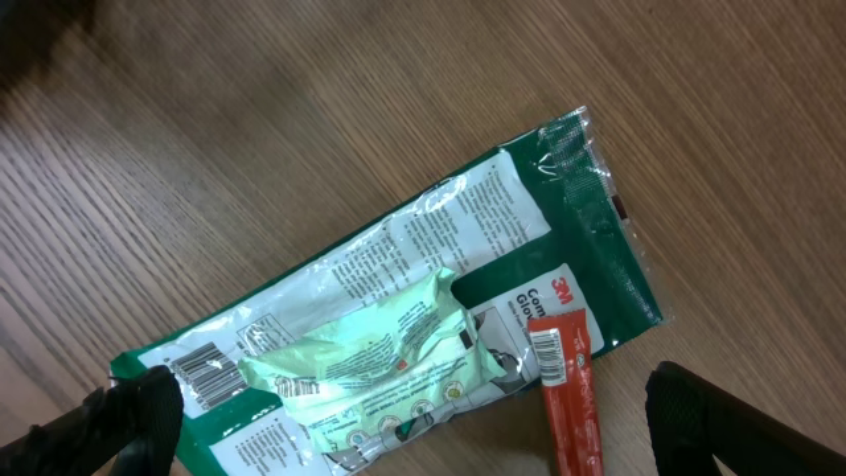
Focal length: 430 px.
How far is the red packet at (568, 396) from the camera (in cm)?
24.2
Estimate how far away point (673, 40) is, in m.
0.236
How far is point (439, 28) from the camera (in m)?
0.235
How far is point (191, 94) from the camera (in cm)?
24.0
